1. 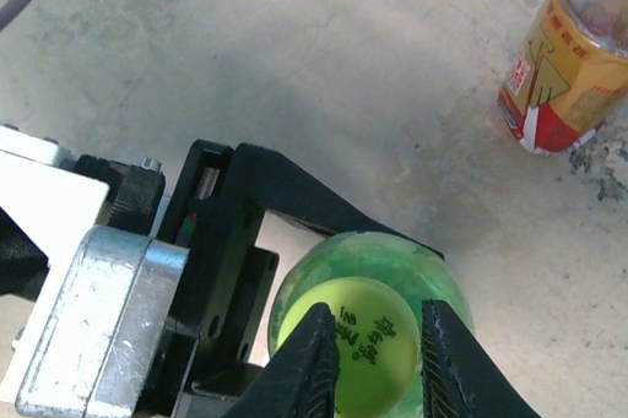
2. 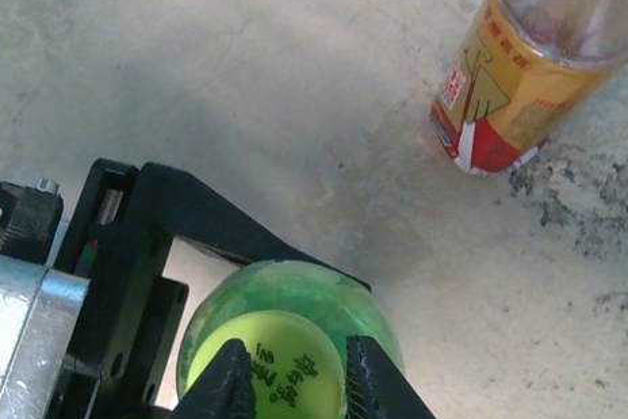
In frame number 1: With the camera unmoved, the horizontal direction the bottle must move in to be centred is left.
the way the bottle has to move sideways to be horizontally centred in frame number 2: left.
